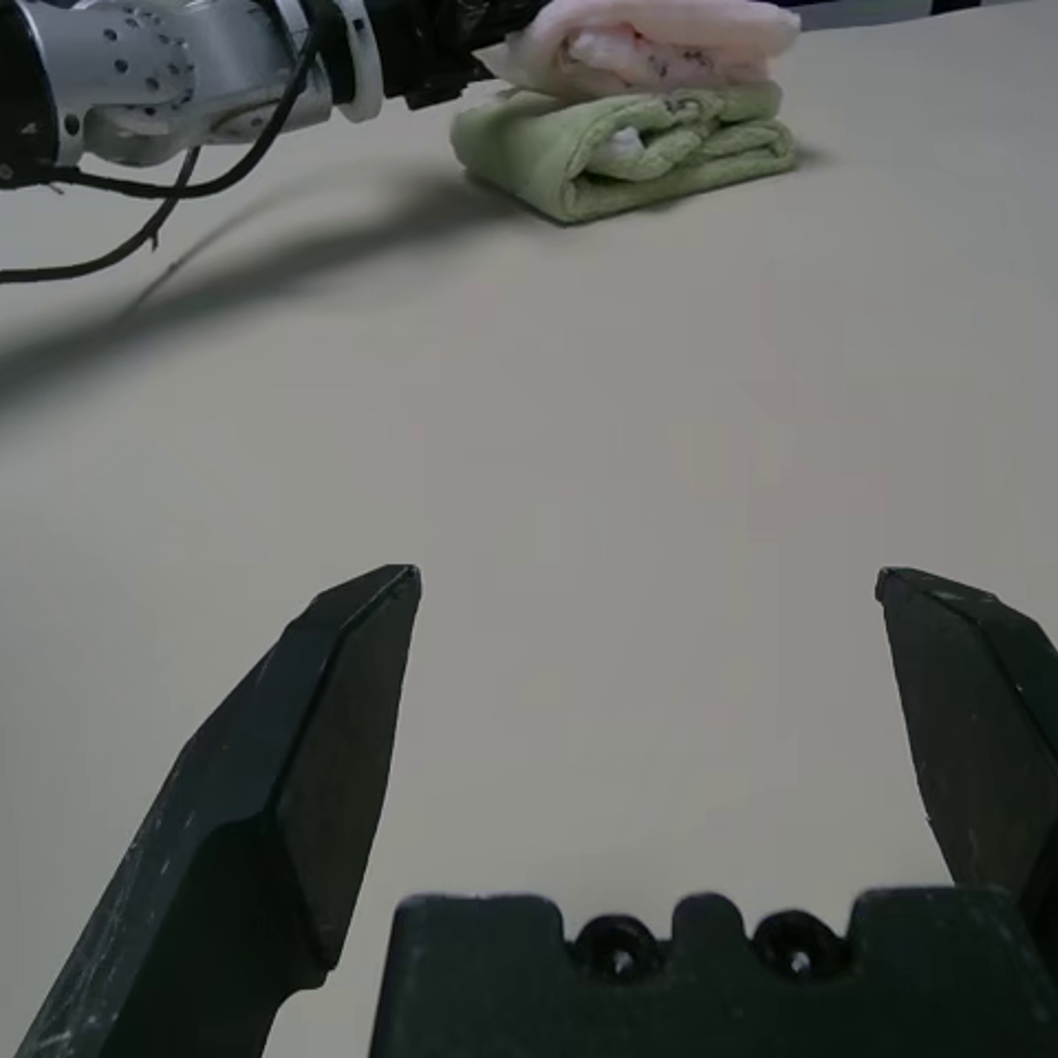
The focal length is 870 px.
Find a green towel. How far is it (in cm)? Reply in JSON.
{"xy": [594, 159], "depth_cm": 44.9}
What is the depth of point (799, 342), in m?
0.353
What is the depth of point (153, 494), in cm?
28.8
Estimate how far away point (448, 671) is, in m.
0.228
